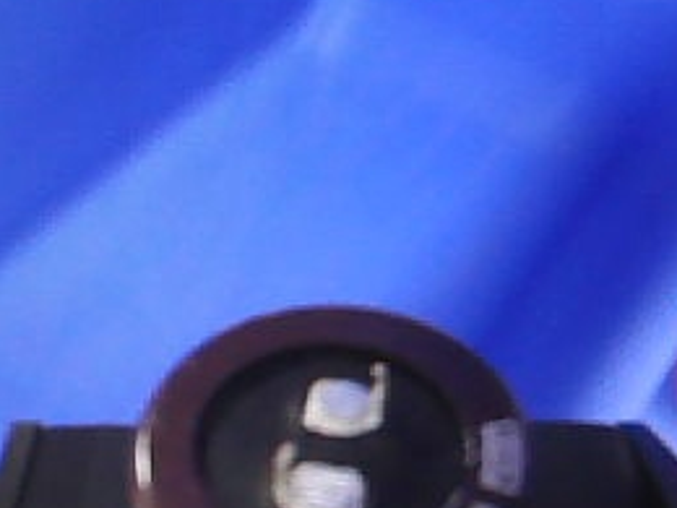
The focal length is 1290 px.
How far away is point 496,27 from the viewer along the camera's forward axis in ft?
1.617

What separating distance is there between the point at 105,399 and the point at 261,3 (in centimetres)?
16.4

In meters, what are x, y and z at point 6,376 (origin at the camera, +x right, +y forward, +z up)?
(-0.098, 0.383, -0.036)

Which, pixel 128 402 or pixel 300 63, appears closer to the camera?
pixel 128 402

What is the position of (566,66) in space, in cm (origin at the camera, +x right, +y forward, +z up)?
(8.7, 48.9, 7.2)

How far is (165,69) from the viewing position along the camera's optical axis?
434mm

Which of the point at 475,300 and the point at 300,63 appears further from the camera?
the point at 300,63

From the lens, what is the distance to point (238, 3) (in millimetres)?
452

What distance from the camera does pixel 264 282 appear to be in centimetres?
43.0

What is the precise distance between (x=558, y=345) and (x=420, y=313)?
47mm

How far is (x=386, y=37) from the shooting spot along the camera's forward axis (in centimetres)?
51.7

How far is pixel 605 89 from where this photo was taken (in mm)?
486

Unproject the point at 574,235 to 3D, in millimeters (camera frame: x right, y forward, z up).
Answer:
(85, 466, 7)

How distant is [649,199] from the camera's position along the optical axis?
1.574 ft

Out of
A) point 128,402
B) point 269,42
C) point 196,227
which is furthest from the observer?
point 269,42

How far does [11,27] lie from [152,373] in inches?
4.44

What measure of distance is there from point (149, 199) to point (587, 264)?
0.156 meters

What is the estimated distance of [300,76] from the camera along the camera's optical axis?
0.500 m

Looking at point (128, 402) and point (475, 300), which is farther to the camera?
point (475, 300)

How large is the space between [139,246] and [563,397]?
5.77 inches

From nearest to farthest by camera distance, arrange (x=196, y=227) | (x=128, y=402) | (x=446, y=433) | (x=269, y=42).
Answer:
(x=446, y=433), (x=128, y=402), (x=196, y=227), (x=269, y=42)

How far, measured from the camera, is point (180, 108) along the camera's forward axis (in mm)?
461

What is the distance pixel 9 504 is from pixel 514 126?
16.53 inches
